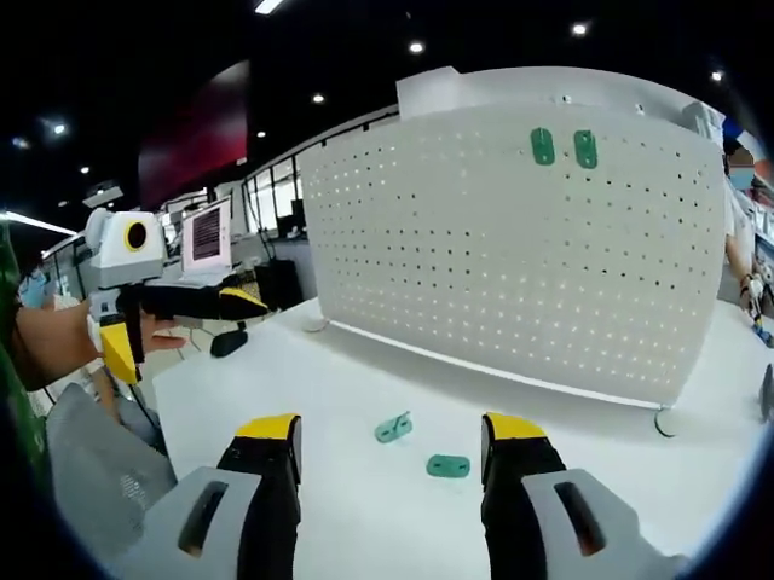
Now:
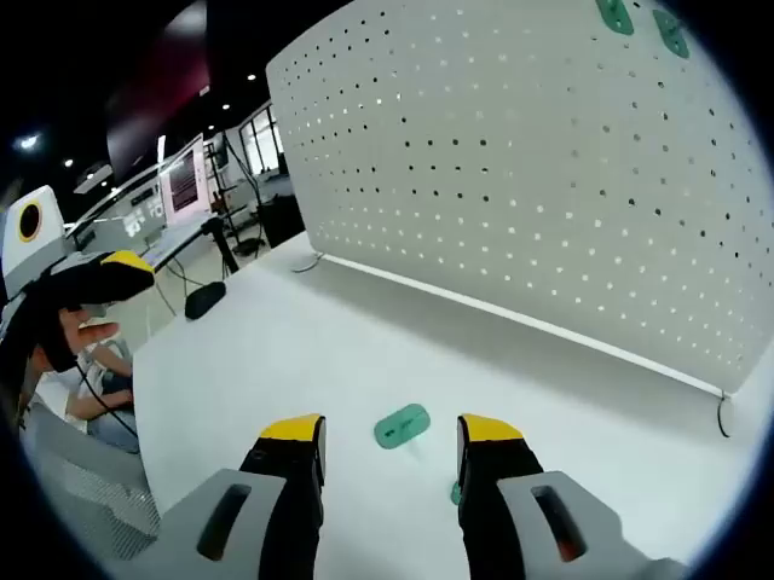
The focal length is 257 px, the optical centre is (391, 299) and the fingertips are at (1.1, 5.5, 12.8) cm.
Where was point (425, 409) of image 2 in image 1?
[410, 419]
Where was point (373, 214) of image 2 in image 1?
[377, 292]
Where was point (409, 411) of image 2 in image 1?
[400, 418]
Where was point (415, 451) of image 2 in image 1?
[404, 445]
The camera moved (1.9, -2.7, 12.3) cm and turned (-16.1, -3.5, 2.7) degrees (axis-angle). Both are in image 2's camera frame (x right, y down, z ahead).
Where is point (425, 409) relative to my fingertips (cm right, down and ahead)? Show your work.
Match in image 1: (410, 419)
Lens distortion: too large to triangulate
Estimated depth: about 18.8 cm
Right of the camera: about 2.7 cm
Down from the camera: about 8.7 cm
From the fingertips = (right, down, depth) - fingertips = (2.7, 8.7, 18.8) - (1.1, 5.5, 12.8) = (1.6, 3.2, 6.0) cm
Is that point where the fingertips would close? no
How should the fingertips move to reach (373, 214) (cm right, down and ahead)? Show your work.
Match in image 1: (377, 292)
Lens distortion: too large to triangulate
Estimated depth: about 30.4 cm
Right of the camera: about -2.2 cm
Down from the camera: about -10.5 cm
From the fingertips = (right, down, depth) - fingertips = (-2.2, -10.5, 30.4) - (1.1, 5.5, 12.8) = (-3.3, -16.0, 17.6) cm
Is that point where the fingertips would close? no
